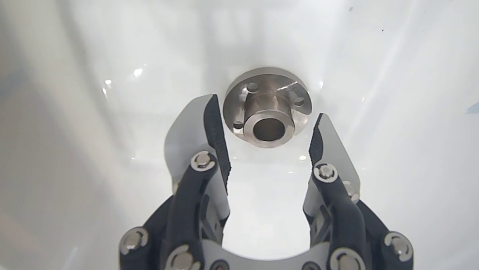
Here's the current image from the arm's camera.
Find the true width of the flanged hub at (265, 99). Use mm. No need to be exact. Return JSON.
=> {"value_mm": 53}
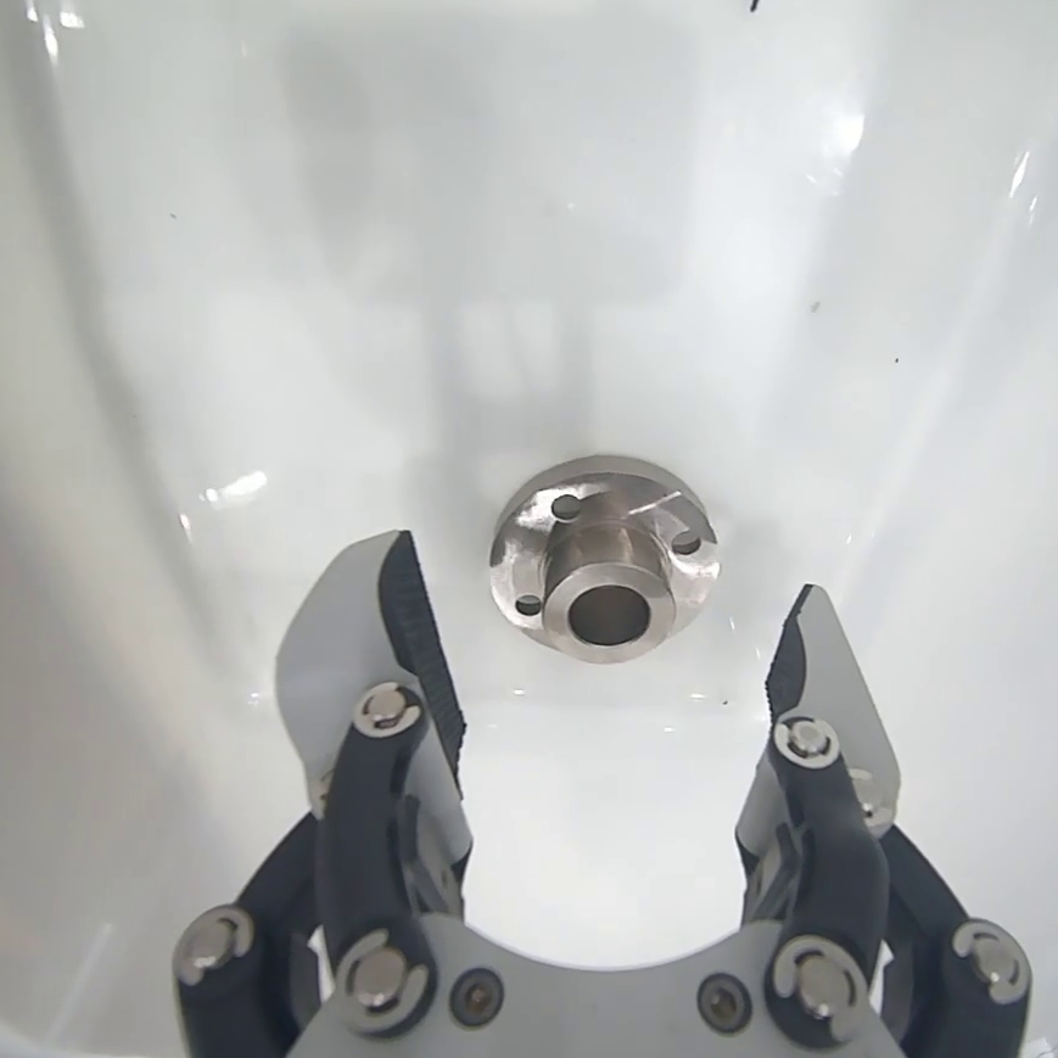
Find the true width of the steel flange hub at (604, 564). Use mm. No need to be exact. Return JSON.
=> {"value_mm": 53}
